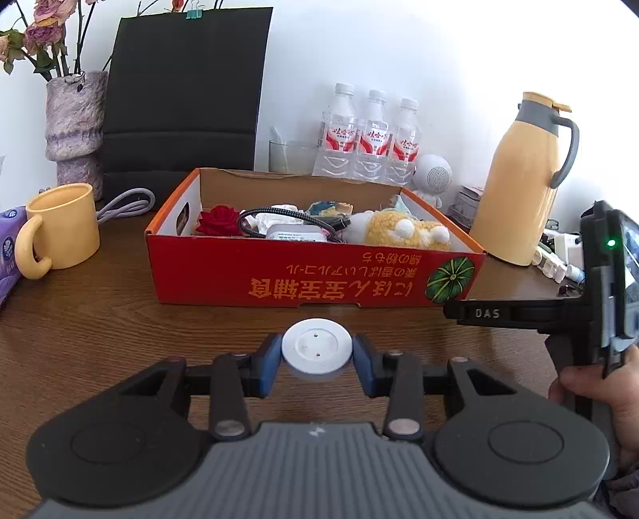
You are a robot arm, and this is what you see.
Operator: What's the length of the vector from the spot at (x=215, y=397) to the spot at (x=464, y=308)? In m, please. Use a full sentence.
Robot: The estimated distance from the spot at (x=464, y=308) to the spot at (x=215, y=397) is 0.223 m.
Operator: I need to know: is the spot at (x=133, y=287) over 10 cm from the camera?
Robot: yes
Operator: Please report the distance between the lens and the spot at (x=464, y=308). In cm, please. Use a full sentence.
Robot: Looking through the camera, the spot at (x=464, y=308) is about 23.3 cm away.
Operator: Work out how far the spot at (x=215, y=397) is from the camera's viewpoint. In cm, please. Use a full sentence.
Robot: The z-distance from the camera to the spot at (x=215, y=397) is 7.1 cm.
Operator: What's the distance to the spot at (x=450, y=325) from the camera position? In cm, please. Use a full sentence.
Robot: The z-distance from the camera to the spot at (x=450, y=325) is 28.1 cm.
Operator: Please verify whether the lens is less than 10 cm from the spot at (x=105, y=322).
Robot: no
